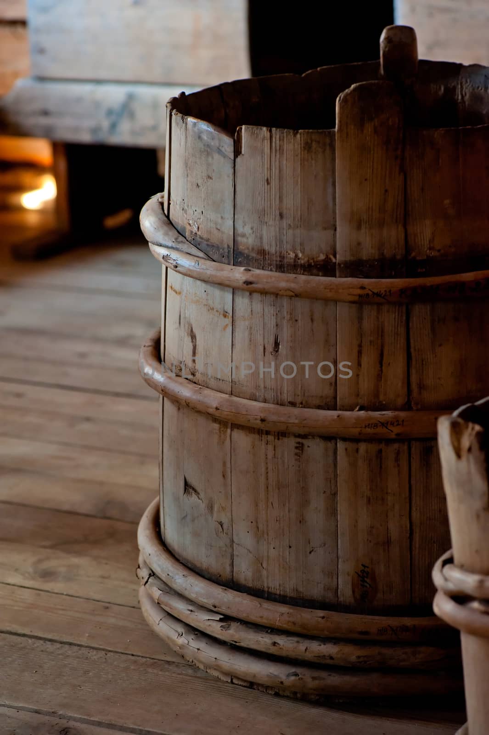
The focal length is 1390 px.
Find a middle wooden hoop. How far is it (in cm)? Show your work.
Location: (283, 414)
Edges: (142, 376), (432, 438)
Apparent size = sqrt((432 - 142)^2 + (438 - 376)^2) = 297 px
Real size ≈ 33.5 cm
Depth = focal length * real size / apparent size = 1390 * 33.5 / 297 = 156.8 cm
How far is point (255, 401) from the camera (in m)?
1.602
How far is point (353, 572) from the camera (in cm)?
161.5
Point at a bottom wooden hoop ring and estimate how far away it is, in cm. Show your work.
Location: (285, 669)
Edges: (146, 620), (459, 691)
Apparent size = sqrt((459 - 146)^2 + (691 - 620)^2) = 321 px
Real size ≈ 37.8 cm
Depth = focal length * real size / apparent size = 1390 * 37.8 / 321 = 163.7 cm
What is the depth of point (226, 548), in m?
1.682
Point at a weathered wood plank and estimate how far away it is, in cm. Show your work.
Location: (373, 350)
Edges: (369, 85), (373, 607)
Apparent size = sqrt((373 - 369)^2 + (607 - 85)^2) = 522 px
Real size ≈ 57.9 cm
Depth = focal length * real size / apparent size = 1390 * 57.9 / 522 = 154.2 cm
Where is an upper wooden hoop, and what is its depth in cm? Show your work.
Location: (276, 608)
Edges: (144, 558), (448, 639)
Apparent size = sqrt((448 - 144)^2 + (639 - 558)^2) = 315 px
Real size ≈ 37.0 cm
Depth = focal length * real size / apparent size = 1390 * 37.0 / 315 = 163.3 cm
